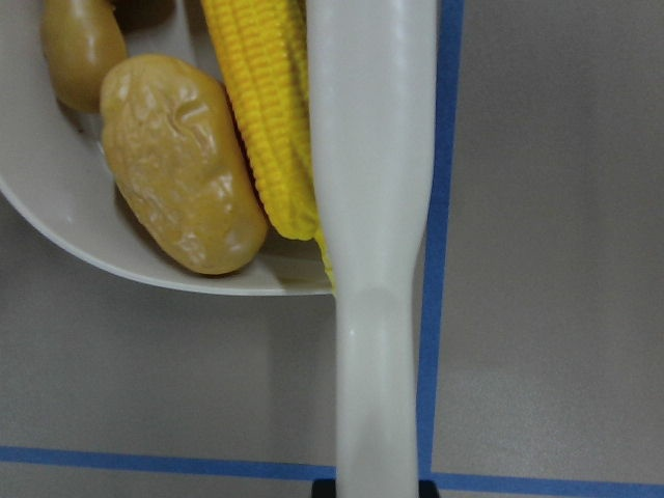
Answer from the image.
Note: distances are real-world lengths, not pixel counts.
Tell me how far it is between point (x=180, y=85) and point (x=223, y=181).
About 40 mm
How far is point (x=397, y=143) from where the picture was taken?
About 139 mm
distance from camera to point (x=223, y=181)?
About 187 mm
Looking at this photo, what's the depth of point (x=80, y=329)?
About 262 mm
whats closer to the camera point (x=374, y=170) or point (x=239, y=51)
Point (x=374, y=170)
